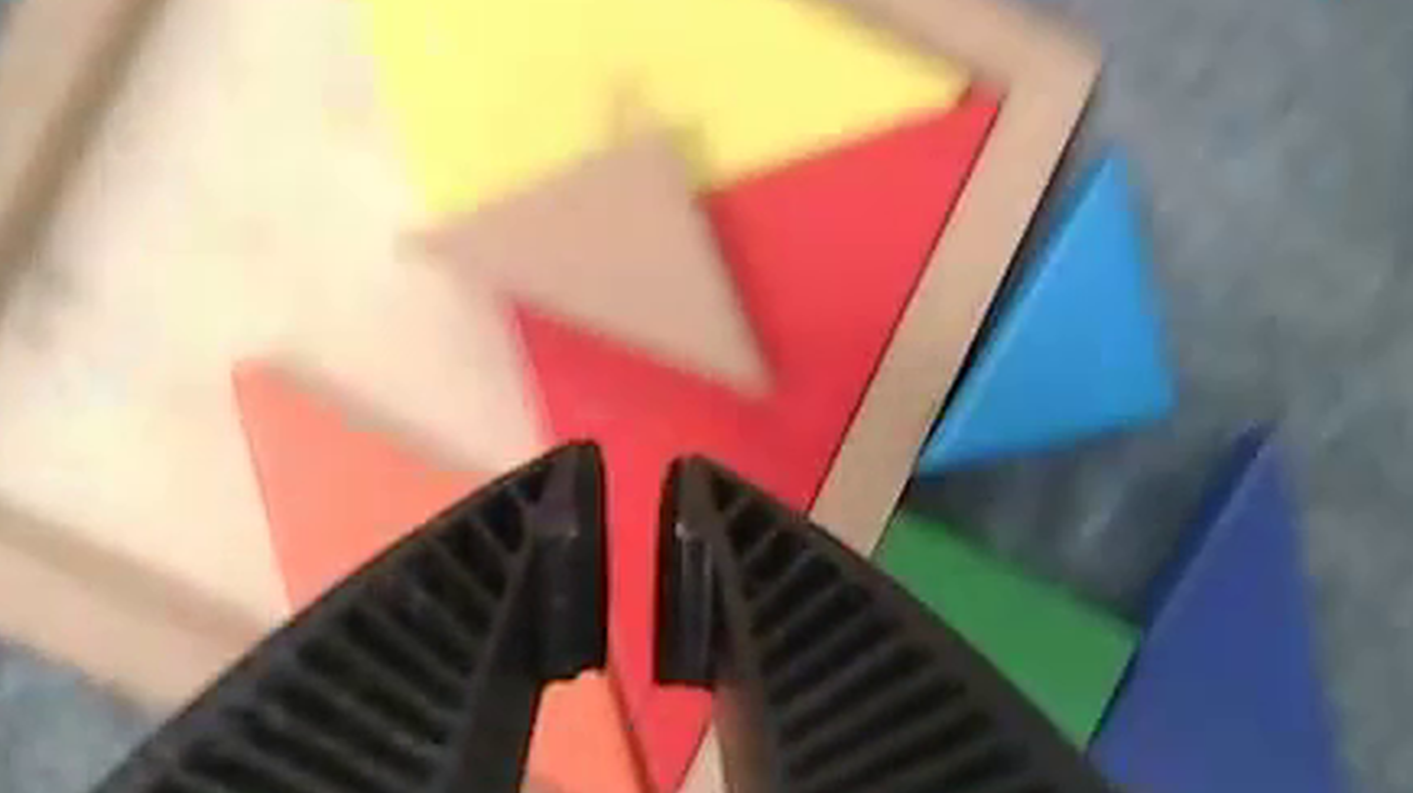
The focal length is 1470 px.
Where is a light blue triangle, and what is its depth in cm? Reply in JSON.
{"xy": [1060, 336], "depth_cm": 18.8}
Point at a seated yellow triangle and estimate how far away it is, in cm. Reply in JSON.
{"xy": [524, 1], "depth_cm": 18.5}
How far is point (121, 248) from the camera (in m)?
0.19
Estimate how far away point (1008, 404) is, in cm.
18.7
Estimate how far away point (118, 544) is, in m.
0.18
